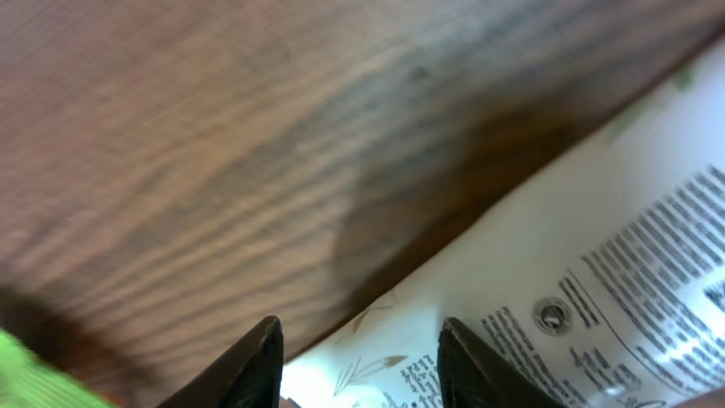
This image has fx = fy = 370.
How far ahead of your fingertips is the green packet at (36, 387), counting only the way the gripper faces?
3.1 centimeters
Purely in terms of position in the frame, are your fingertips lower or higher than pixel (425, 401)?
higher
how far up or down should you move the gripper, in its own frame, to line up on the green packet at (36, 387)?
5.8 centimeters down
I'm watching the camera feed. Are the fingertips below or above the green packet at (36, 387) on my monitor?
above
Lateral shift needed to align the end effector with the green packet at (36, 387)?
13.0 centimeters left
